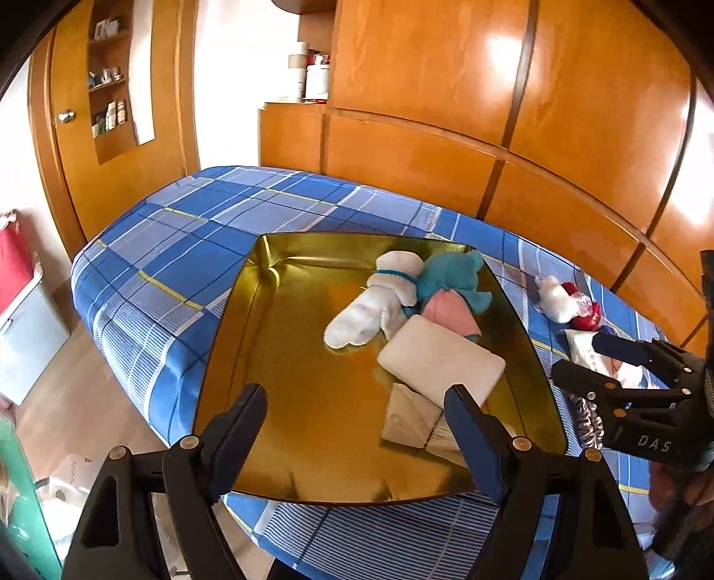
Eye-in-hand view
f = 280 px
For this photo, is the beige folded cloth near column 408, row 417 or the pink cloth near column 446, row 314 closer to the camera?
The beige folded cloth is nearer the lens.
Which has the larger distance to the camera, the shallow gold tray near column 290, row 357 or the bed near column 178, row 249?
The bed is the farther one.
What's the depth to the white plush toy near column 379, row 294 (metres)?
Roughly 0.260 metres from the viewpoint.
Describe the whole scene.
A shiny gold-coloured tray holding soft toys, a pale rectangular block and beige folded pieces sits on a checked cloth surface. More small items lie to the right of the tray, and black gripper parts reach in from the bottom and right edges. Behind are glossy wooden panels and a wooden door with small shelves.
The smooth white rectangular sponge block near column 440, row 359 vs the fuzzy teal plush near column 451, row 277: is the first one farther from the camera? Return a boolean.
False
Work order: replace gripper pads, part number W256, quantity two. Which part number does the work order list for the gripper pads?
W256
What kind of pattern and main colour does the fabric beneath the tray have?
Blue plaid
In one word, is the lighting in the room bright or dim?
Bright
